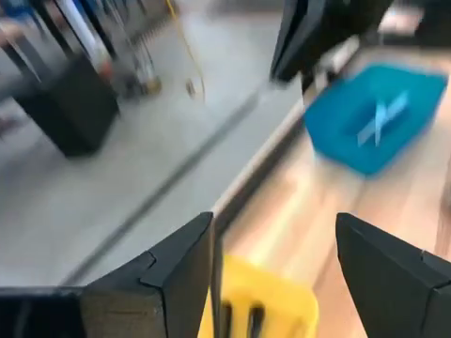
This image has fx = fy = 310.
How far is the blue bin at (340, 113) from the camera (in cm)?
48.9
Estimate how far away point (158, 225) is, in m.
1.579
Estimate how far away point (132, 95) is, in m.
2.720
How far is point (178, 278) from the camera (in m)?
0.066
